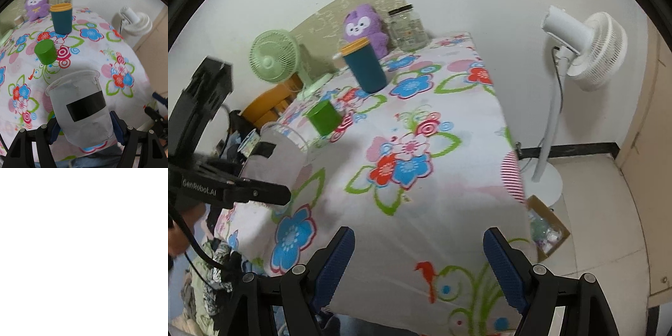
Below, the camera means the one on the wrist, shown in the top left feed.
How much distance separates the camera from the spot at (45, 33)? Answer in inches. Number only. 8.9
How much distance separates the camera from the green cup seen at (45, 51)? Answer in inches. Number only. 5.8
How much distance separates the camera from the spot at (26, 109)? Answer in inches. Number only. 5.7
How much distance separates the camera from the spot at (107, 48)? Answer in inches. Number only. 8.5
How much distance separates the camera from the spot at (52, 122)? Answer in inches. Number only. 3.2
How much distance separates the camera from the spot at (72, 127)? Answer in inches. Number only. 2.8
